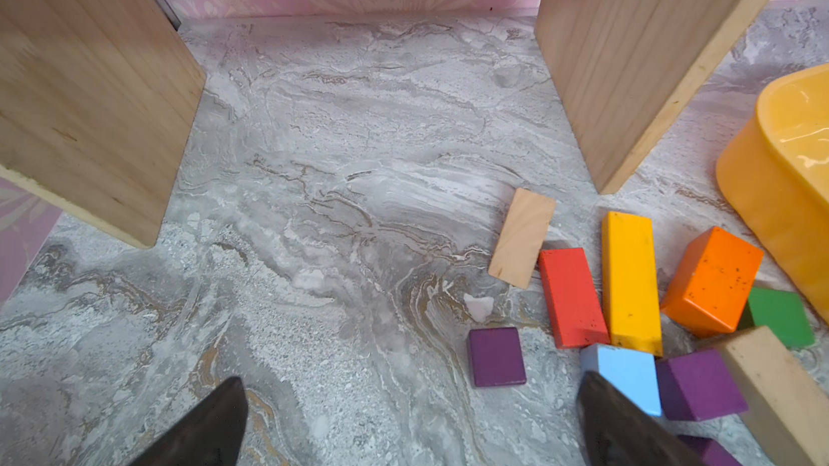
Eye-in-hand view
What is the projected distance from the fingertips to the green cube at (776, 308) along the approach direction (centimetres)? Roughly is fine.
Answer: 10 centimetres
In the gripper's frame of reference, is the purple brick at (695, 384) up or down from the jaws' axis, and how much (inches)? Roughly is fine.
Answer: down: 3 inches
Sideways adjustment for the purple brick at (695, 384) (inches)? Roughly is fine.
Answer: right: 6 inches
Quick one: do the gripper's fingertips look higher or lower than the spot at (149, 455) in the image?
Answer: higher
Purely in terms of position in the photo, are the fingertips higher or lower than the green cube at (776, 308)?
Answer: lower
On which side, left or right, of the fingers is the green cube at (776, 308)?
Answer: right
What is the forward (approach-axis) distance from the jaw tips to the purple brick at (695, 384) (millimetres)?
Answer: 59 millimetres
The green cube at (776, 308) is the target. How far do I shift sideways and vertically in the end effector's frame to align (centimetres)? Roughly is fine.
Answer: right: 23 centimetres; down: 6 centimetres
